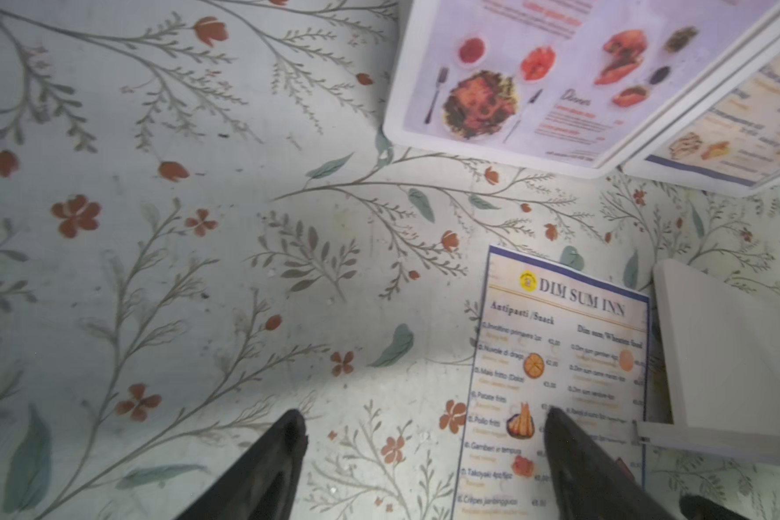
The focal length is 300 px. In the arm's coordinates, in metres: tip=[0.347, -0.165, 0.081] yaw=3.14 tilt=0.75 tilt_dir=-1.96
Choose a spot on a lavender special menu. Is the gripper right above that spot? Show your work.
Lavender special menu: at (546, 72)
Where the gripper would land: (381, 384)
Offset right in the image ≈ 0.060 m
Offset up in the image ≈ 0.138 m
Image right, in the arm's axes = (cos(yaw), sin(yaw)) = (cos(3.14), sin(3.14)) = (-1.000, 0.002)
Image up, in the arm's axes = (-sin(yaw), cos(yaw)) = (-0.002, -1.000)
Move = offset right × image right + offset up × image up = 0.060 × (-1.000, 0.002) + 0.138 × (-0.002, -1.000) = (-0.060, -0.138) m
Target = tip + move = (0.347, -0.165) + (-0.060, -0.138) = (0.287, -0.303) m
Distance to move = √((-0.060)² + (-0.138)²) = 0.150 m
Lined up (within 0.02 m)? 0.150 ≥ 0.02, so no
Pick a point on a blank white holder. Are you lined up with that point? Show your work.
Blank white holder: at (736, 376)
Where the gripper would land: (381, 384)
Offset right in the image ≈ 0.286 m
Offset up in the image ≈ -0.010 m, after correcting for the viewing angle (in raw pixels, the point is above the landing spot)
Image right, in the arm's axes = (cos(yaw), sin(yaw)) = (cos(3.14), sin(3.14)) = (-1.000, 0.002)
Image up, in the arm's axes = (-sin(yaw), cos(yaw)) = (-0.002, -1.000)
Move = offset right × image right + offset up × image up = 0.286 × (-1.000, 0.002) + (-0.010) × (-0.002, -1.000) = (-0.286, 0.011) m
Target = tip + move = (0.347, -0.165) + (-0.286, 0.011) = (0.061, -0.154) m
Distance to move = √((-0.286)² + 0.011²) = 0.286 m
Lined up (within 0.02 m)? 0.286 ≥ 0.02, so no
